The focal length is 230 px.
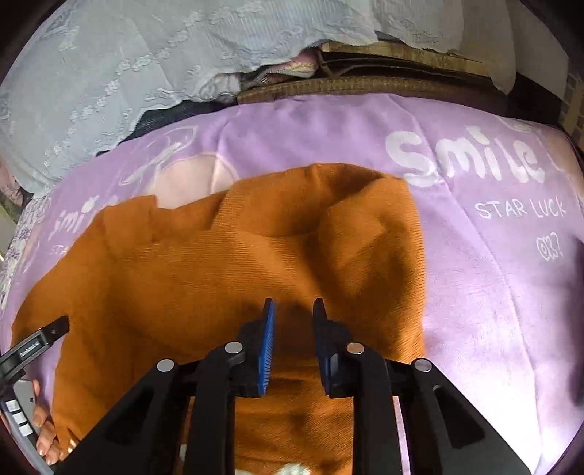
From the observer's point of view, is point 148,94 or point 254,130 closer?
point 254,130

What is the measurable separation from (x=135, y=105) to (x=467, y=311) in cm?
70.2

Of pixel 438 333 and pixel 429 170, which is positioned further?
pixel 429 170

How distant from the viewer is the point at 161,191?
9.26 inches

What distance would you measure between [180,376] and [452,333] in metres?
0.144

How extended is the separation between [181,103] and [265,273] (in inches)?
20.26

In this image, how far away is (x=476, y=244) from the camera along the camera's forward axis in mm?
134

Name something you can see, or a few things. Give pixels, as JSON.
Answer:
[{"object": "lace cloth", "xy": [110, 66]}]

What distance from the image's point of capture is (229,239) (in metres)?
0.160

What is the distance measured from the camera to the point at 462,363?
94 millimetres

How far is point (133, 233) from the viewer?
180mm

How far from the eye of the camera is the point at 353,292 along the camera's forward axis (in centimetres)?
12.2

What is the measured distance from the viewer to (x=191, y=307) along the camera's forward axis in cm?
13.4

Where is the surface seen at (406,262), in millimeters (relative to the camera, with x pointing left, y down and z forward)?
(-60, 7, 110)

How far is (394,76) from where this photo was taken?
0.339m

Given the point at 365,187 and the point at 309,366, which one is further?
the point at 365,187

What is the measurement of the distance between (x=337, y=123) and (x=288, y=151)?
0.066 m

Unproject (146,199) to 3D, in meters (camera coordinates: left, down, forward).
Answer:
(0.157, -0.053, 0.199)
